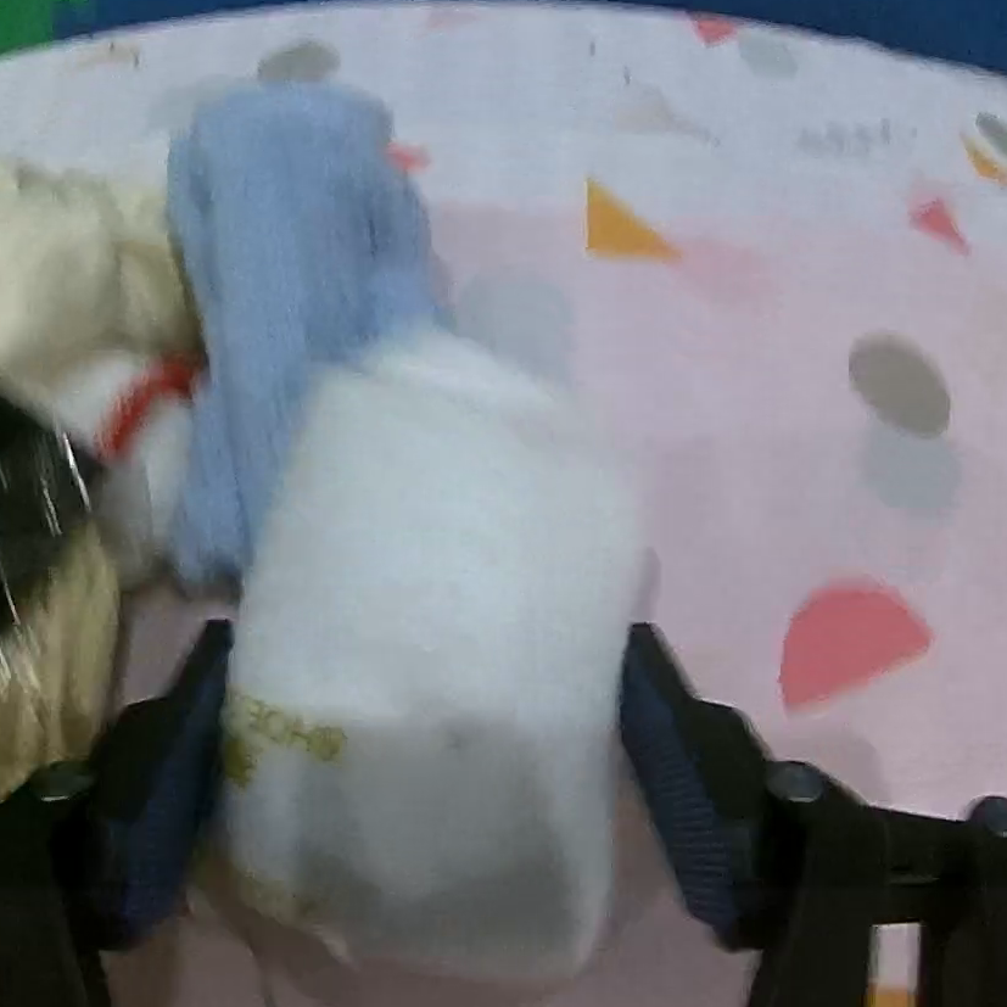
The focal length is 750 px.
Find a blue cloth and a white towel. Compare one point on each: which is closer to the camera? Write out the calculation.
Blue cloth: at (301, 231), depth: about 12.3 cm
White towel: at (442, 578), depth: about 9.3 cm
Depths: 9.3 < 12.3
Answer: white towel
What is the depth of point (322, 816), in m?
0.085
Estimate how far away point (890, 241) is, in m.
0.199
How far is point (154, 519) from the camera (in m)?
0.124
